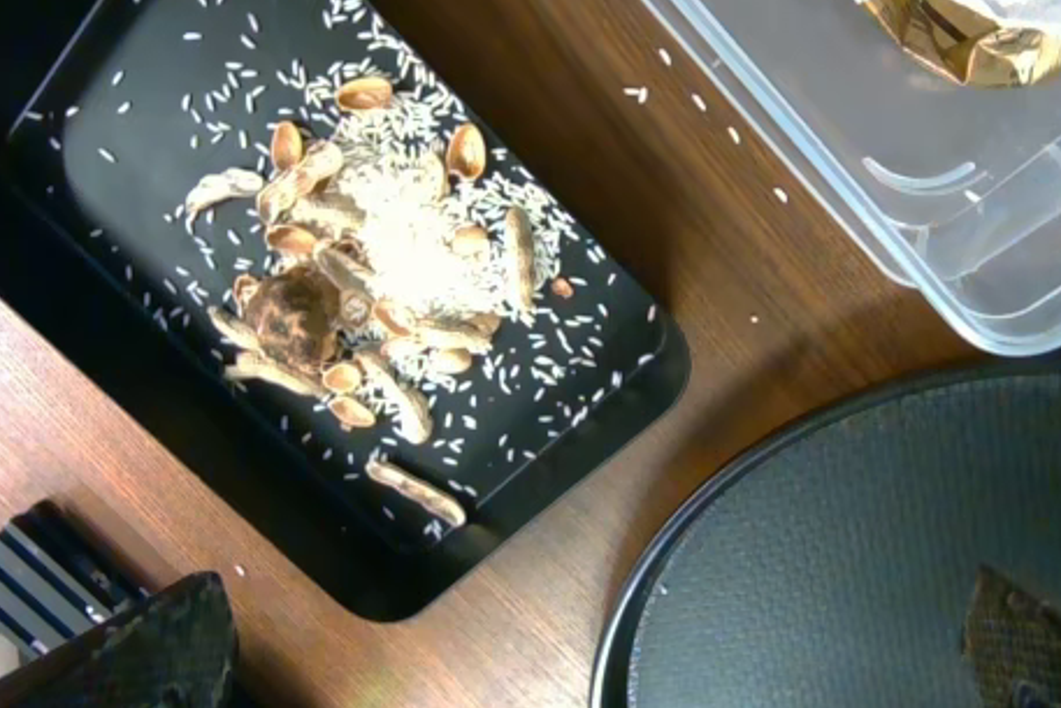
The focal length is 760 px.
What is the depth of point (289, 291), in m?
0.292
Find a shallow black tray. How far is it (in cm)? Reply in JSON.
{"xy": [38, 212], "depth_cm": 32.0}
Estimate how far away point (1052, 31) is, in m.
0.220
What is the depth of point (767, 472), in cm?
31.6
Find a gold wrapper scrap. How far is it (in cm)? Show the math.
Location: (983, 54)
Edges: (872, 13), (1050, 75)
Apparent size = √((1050 - 872)² + (75 - 13)²) = 188 px
Actual size ≈ 6.0 cm
Depth = focal length × actual size / apparent size = 760 × 6.0 / 188 = 24.3 cm
